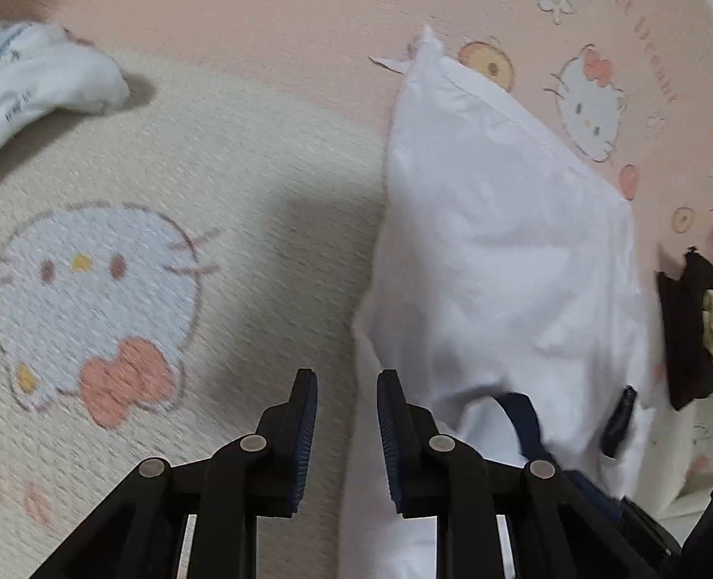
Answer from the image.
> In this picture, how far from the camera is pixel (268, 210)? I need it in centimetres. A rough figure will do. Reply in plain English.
Depth: 17 cm.
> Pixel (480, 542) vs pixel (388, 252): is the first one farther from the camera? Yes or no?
No
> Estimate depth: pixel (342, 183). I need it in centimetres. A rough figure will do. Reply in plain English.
The depth is 19 cm.
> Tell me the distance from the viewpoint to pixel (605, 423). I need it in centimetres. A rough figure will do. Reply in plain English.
I'd estimate 22 cm.
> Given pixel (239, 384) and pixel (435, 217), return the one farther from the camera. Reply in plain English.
Farther: pixel (435, 217)
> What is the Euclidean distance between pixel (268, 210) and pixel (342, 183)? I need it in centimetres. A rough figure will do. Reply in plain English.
Looks like 5 cm.
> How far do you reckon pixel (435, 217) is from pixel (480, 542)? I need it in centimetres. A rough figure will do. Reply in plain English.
Best guess: 18 cm.
